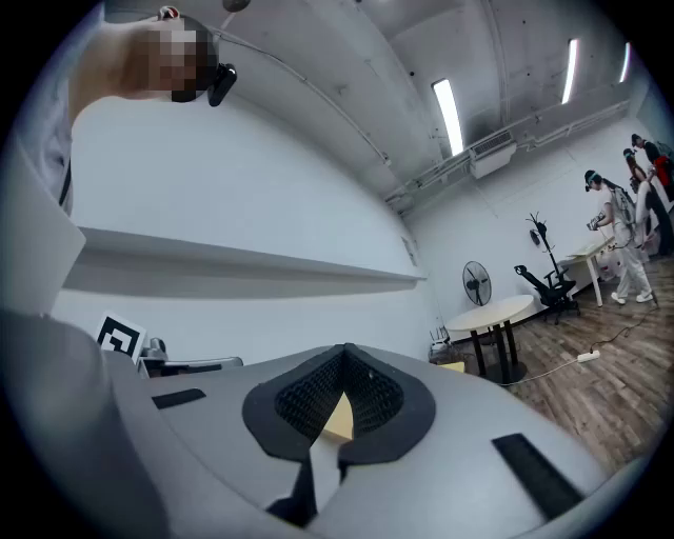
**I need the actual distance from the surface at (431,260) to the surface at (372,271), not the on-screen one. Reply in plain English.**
The 3D distance between the surface at (431,260) and the surface at (372,271) comes to 2.39 meters.

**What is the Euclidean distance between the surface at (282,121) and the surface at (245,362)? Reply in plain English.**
From the surface at (282,121) to the surface at (245,362) it is 2.00 meters.

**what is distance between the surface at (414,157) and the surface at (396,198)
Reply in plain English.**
The surface at (396,198) lies at a distance from the surface at (414,157) of about 0.86 meters.

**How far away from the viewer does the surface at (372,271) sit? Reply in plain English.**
In camera coordinates, the surface at (372,271) has a depth of 1.31 meters.

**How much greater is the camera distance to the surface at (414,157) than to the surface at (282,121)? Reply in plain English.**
Behind the surface at (282,121), at a greater camera distance, sits the surface at (414,157), by 0.93 meters.

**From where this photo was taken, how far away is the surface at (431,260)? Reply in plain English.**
The surface at (431,260) appears at a camera distance of 3.03 meters.

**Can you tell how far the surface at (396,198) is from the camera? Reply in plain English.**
The z-distance from the camera to the surface at (396,198) is 2.88 meters.

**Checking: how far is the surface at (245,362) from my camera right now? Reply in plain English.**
From the lens, the surface at (245,362) is about 0.50 meters away.

